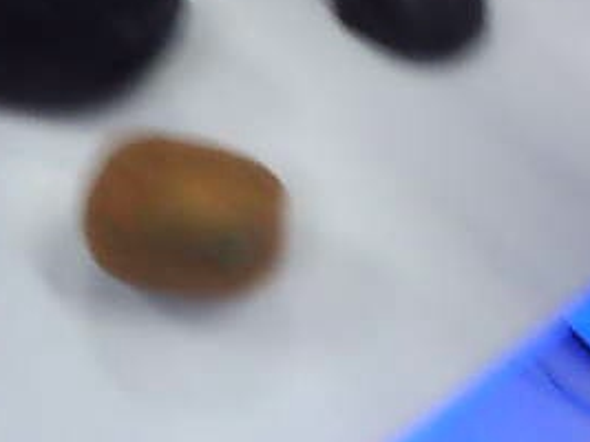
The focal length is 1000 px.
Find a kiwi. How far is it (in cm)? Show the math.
Location: (186, 215)
Edge pixels: (84, 197), (283, 240)
Size in pixels = sqrt((283 - 84)**2 + (240 - 197)**2) = 204 px
Physical size ~ 6.5 cm
Depth = focal length * physical size / size in pixels = 1000 * 6.5 / 204 = 31.9 cm
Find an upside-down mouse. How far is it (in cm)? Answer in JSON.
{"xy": [43, 29], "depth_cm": 37.6}
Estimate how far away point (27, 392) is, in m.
0.334
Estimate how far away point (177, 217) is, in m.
0.307
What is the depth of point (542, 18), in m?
0.439
